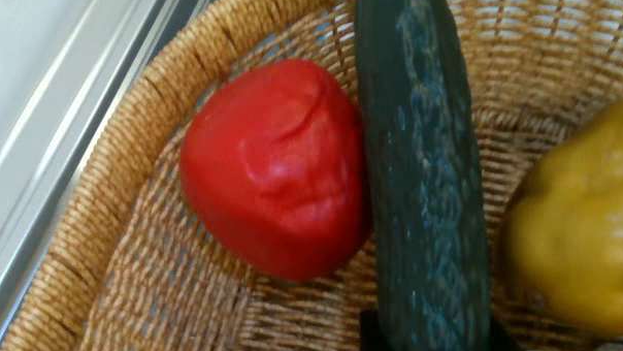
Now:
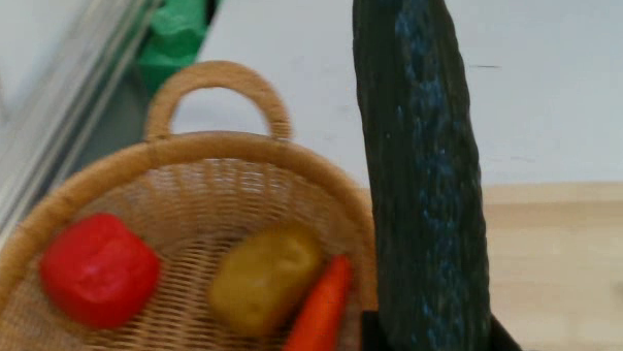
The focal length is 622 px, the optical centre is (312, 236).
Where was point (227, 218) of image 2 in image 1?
[496, 86]
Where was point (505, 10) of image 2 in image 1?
out of view
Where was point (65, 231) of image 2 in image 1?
[227, 93]
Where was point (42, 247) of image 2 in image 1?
[185, 121]
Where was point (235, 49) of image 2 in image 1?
out of view
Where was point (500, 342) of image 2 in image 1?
on the gripper
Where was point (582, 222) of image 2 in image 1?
out of view
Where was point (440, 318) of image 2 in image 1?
moved
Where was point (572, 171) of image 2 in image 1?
out of view
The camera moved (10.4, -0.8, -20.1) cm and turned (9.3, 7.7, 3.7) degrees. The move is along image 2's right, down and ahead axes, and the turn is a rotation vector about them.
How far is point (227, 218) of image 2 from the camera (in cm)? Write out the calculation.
In image 1: (496, 86)
Lens distortion: small
Without the rotation = (496, 86) rotated by (-9.3, -7.7, -3.7) degrees = (398, 184)
Parallax in x = 398 - 227 = 171 px
Pixels from centre = 398 - 312 = 86 px
Depth = (focal length * move right - pixels from centre * move ahead) / parallax = (622 * 10.4 - 86 * (-20.1)) / 171 = (6468.8 - (-1728.6)) / 171 = 8197.4 / 171 = 47.9 cm
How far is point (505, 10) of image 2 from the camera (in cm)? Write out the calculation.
In image 1: out of view, so can't triangulate
Estimated depth: about 62.4 cm
